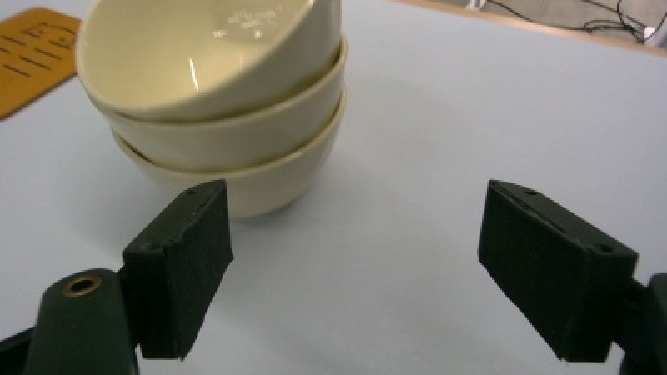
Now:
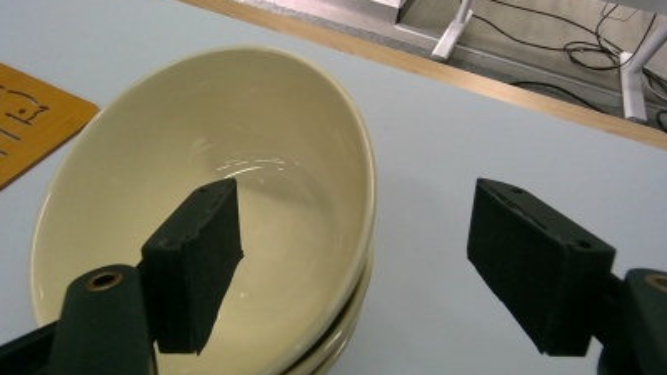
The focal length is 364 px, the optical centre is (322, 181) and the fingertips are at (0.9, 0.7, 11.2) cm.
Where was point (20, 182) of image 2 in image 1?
[62, 88]
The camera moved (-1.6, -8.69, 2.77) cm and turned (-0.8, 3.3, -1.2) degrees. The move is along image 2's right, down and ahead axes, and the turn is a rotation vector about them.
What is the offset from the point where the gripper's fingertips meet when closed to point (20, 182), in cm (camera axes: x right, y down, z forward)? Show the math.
Same point in image 1: (62, 88)
Lens distortion: small
Without the rotation = (62, 88) rotated by (0.8, -3.3, 1.2) degrees = (30, 72)
Disparity in y = 72 - 182 = -110 px
Pixels from centre = 72 - 181 = -109 px
Depth = (focal length * move down - pixels from centre * move ahead) / disparity = (364 * (-8.69) - (-109) * 2.77) / (-110) = (-3163.16 - (-301.93)) / (-110) = -2861.23 / (-110) = 26.0 cm
Right of the camera ~ -21.8 cm
Down from the camera ~ 0.1 cm
Offset = (right, down, depth) - fingertips = (-21.8, 0.1, 26.0) - (0.9, 0.7, 11.2) = (-22.7, -0.6, 14.8) cm
If I closed now, would that point be between the fingertips? no
